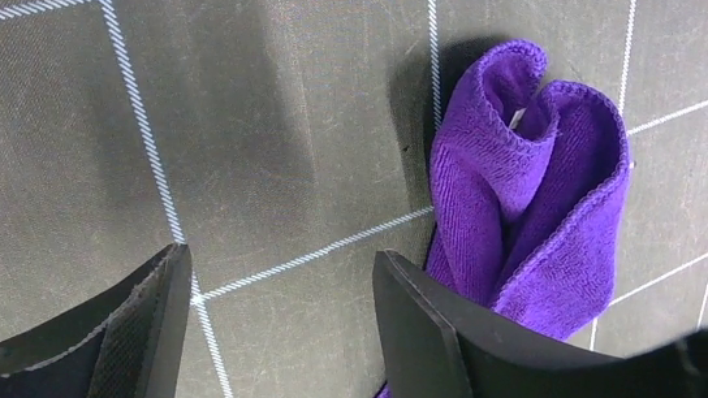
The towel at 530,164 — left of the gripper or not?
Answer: no
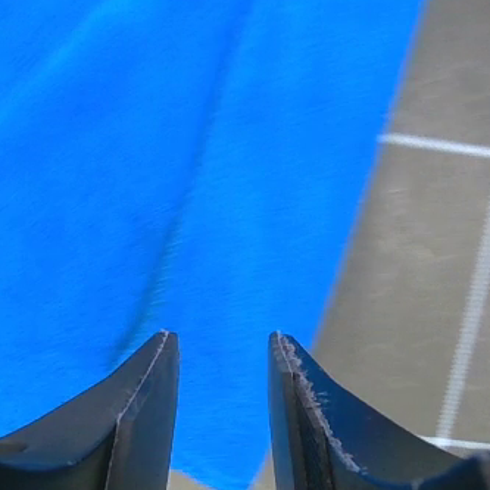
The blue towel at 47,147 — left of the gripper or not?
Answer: yes
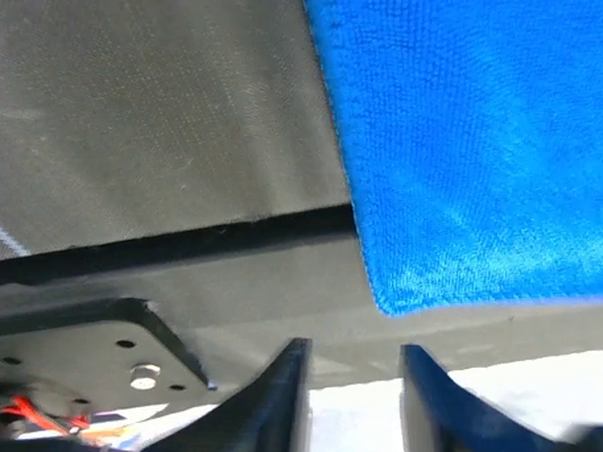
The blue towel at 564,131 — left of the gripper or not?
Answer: no
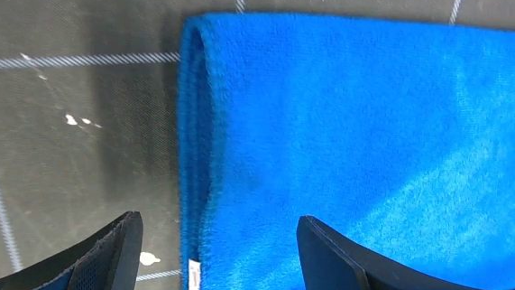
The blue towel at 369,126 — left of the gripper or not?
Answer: no
